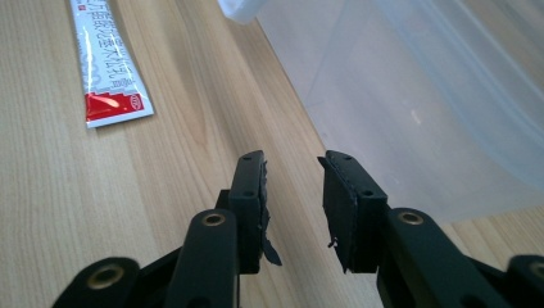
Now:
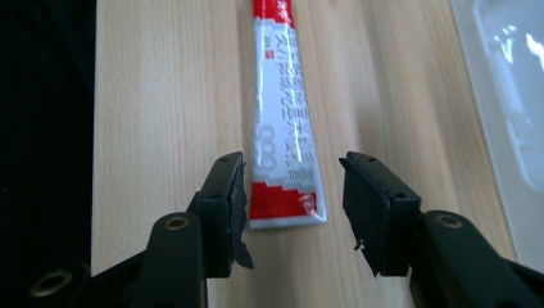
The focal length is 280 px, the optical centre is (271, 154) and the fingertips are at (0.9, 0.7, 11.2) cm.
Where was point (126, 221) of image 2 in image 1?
out of view
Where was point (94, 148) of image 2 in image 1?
out of view
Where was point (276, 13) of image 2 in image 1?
out of view
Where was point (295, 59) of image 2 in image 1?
[104, 9]
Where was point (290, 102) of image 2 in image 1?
[104, 36]
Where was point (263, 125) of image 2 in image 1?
[85, 54]
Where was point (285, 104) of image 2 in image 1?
[100, 38]
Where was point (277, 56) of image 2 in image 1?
[88, 8]
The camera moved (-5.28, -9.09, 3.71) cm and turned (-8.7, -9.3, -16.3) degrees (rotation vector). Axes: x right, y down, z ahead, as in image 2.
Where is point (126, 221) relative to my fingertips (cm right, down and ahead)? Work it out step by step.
Same point in image 1: out of view, so can't triangulate
Estimated depth ≈ 12.1 cm
Right of the camera = (x − centre x) × depth / focal length = (126 − 271) × 12.1 / 280 = -6.3 cm
Down from the camera = (y − centre y) × depth / focal length = (221 − 154) × 12.1 / 280 = 2.9 cm
Offset = (right, down, depth) − fingertips = (-6.3, 2.9, 12.1) − (0.9, 0.7, 11.2) = (-7.2, 2.2, 0.9) cm
Would the fingertips close on that exact spot? no
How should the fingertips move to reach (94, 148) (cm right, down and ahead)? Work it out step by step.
Same point in image 1: out of view, so can't triangulate
Estimated depth ≈ 12.7 cm
Right of the camera = (x − centre x) × depth / focal length = (94 − 271) × 12.7 / 280 = -8.0 cm
Down from the camera = (y − centre y) × depth / focal length = (148 − 154) × 12.7 / 280 = -0.3 cm
Offset = (right, down, depth) − fingertips = (-8.0, -0.3, 12.7) − (0.9, 0.7, 11.2) = (-8.9, -1.0, 1.5) cm
Would the fingertips close on that exact spot? no
